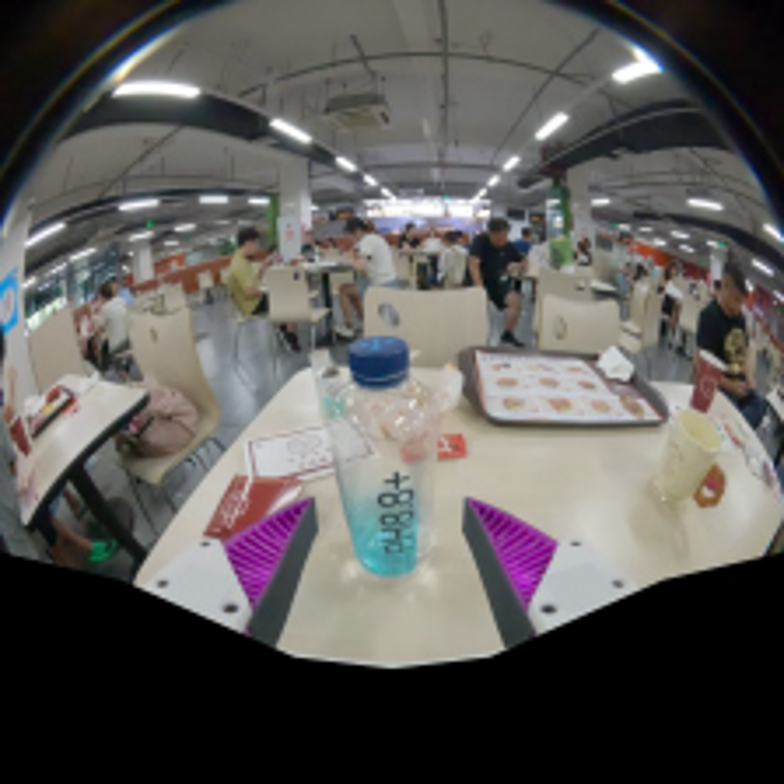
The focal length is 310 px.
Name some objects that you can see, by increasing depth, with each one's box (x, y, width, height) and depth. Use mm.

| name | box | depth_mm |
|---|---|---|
| clear plastic water bottle | [329, 336, 109, 242] | 159 |
| red paper packet | [203, 476, 98, 66] | 263 |
| small red packet | [438, 434, 28, 28] | 391 |
| crumpled white napkin | [598, 346, 36, 36] | 549 |
| brown serving tray | [458, 346, 210, 81] | 575 |
| beige chair | [539, 294, 81, 60] | 732 |
| pink bag | [130, 388, 70, 70] | 801 |
| beige chair | [364, 287, 126, 81] | 812 |
| beige chair | [122, 308, 102, 203] | 901 |
| beige chair | [532, 266, 60, 70] | 1551 |
| beige chair | [266, 266, 63, 80] | 2013 |

